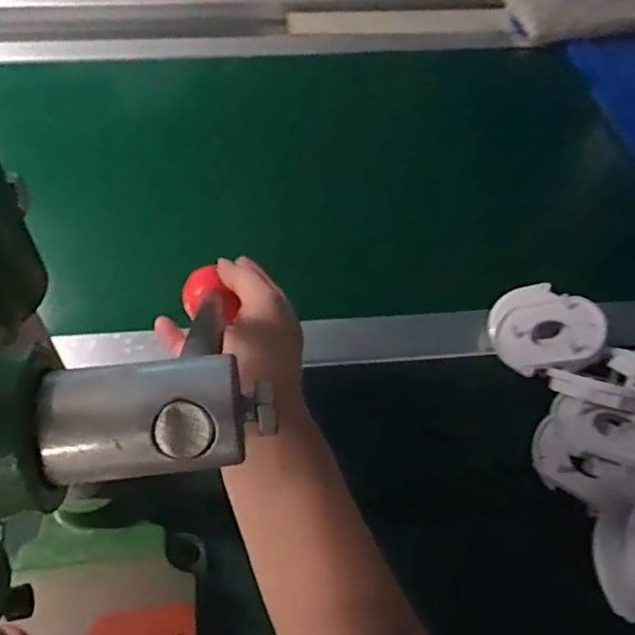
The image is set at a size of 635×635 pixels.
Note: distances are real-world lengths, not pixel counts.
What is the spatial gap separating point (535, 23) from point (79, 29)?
0.567m

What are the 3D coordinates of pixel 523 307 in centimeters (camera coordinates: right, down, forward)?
(14.7, -0.7, 45.5)

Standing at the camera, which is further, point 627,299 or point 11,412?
point 627,299

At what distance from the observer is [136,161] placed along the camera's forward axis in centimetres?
65.9

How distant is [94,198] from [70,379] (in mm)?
557

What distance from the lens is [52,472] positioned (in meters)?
0.140

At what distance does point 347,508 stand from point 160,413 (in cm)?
15.8

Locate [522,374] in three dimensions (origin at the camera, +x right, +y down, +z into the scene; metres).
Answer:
(0.133, 0.037, 0.412)

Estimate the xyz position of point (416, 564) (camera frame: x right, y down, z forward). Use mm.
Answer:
(68, 169, 435)

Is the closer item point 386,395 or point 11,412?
point 11,412

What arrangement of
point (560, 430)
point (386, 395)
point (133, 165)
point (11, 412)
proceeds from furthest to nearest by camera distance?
point (133, 165)
point (386, 395)
point (560, 430)
point (11, 412)

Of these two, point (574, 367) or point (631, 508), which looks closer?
point (631, 508)

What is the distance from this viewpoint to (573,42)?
2.494 ft

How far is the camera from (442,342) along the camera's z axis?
46.3 centimetres

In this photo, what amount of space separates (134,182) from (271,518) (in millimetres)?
464

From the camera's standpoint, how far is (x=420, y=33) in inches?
30.58

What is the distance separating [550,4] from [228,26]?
400 millimetres

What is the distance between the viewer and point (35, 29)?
2.586 ft

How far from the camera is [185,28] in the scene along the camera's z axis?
2.685 ft

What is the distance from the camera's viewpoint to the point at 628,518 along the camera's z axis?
34.6cm

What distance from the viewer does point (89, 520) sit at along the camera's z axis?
0.351 meters

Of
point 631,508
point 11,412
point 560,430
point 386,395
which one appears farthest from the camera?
point 386,395

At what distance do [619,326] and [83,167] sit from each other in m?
0.530
